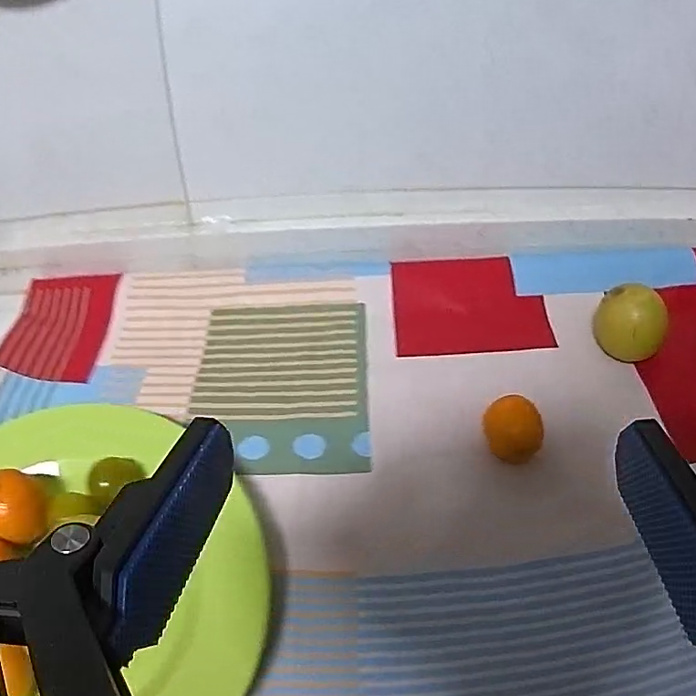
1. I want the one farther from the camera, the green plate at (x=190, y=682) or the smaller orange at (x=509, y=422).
smaller orange
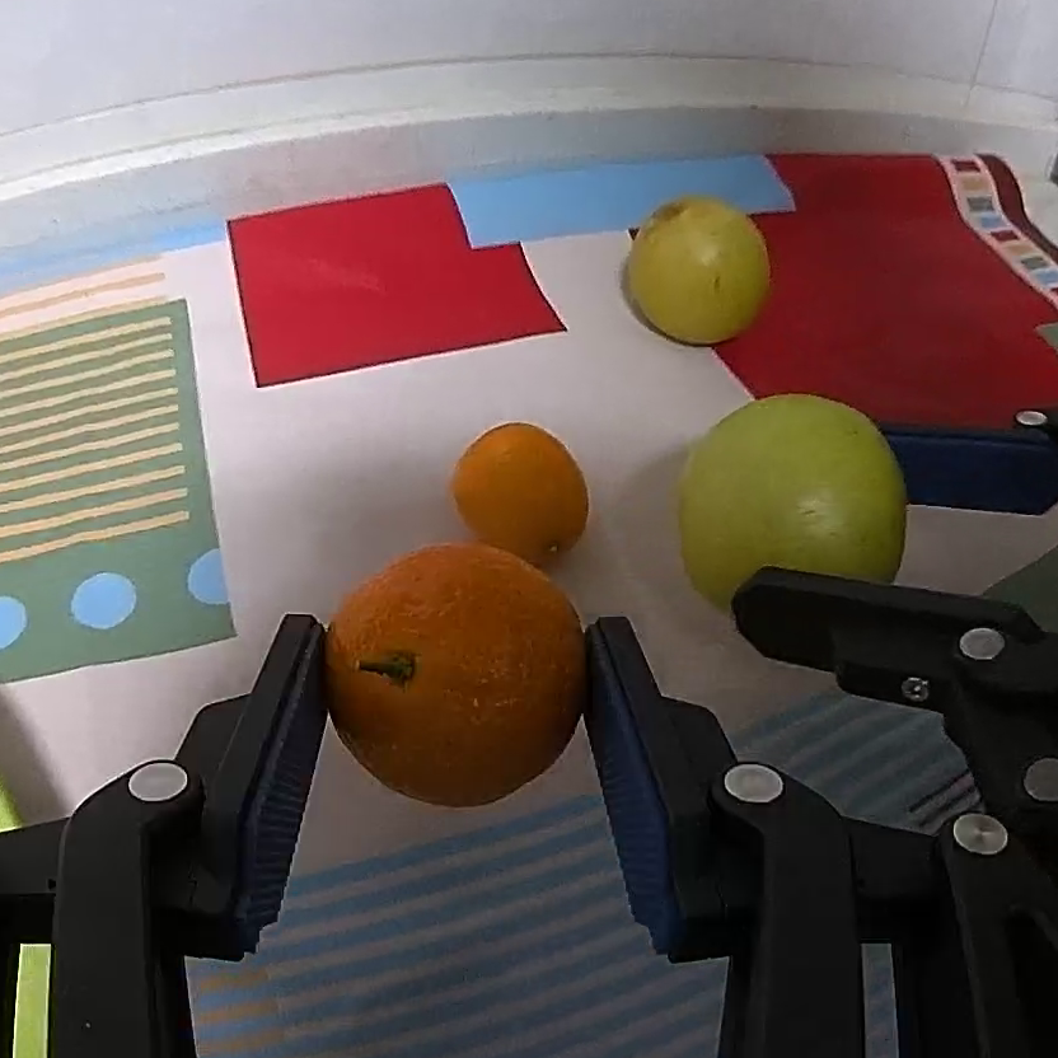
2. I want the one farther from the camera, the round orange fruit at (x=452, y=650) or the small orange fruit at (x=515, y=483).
small orange fruit
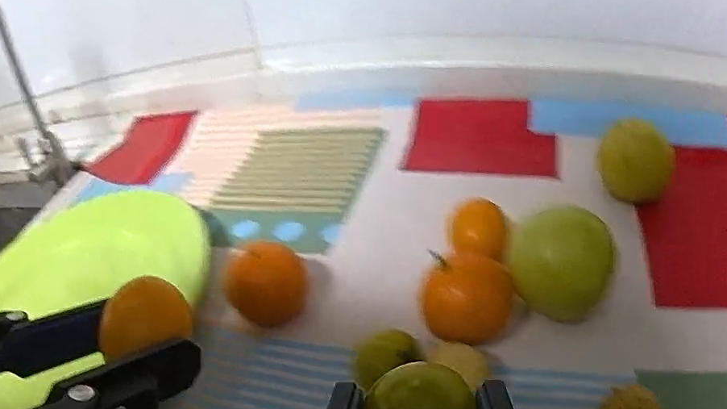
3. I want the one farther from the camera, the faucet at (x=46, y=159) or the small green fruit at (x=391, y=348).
faucet
